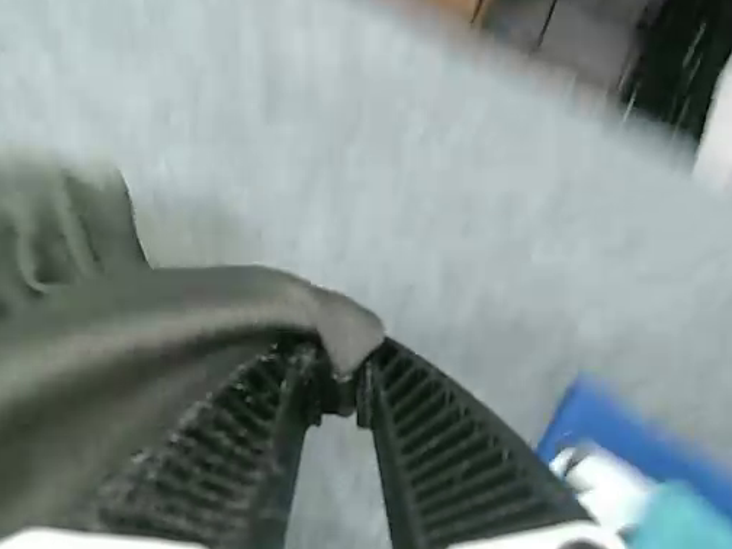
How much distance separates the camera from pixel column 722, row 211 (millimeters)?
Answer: roughly 345 mm
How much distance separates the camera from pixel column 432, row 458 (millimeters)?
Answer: roughly 99 mm
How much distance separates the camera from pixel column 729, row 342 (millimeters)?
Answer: roughly 321 mm
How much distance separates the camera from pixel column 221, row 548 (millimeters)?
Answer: roughly 82 mm
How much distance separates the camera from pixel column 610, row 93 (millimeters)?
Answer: roughly 1247 mm
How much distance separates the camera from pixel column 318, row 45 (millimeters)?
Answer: roughly 359 mm
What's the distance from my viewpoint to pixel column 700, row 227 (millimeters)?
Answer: roughly 341 mm
